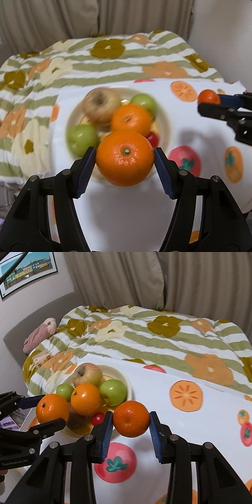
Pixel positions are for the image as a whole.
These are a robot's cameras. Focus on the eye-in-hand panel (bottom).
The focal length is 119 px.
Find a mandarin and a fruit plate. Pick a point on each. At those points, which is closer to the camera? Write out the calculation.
Mandarin: at (131, 419), depth: about 10.1 cm
Fruit plate: at (128, 381), depth: about 24.6 cm
Comparison: 10.1 < 24.6
Closer: mandarin
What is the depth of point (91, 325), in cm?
93.1
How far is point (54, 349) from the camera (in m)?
0.76
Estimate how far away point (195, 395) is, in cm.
23.9
